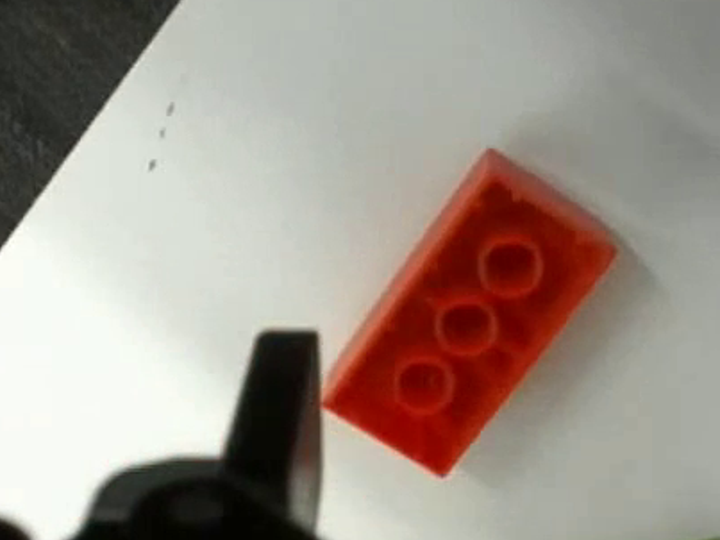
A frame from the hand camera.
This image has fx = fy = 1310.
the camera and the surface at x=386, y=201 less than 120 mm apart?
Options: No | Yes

No

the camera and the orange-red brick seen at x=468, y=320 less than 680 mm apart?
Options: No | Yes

Yes

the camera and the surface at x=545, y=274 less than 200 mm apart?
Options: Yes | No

No

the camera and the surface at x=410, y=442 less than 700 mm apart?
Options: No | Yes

Yes

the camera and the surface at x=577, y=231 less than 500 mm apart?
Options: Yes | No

Yes

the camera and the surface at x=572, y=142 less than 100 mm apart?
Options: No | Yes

No

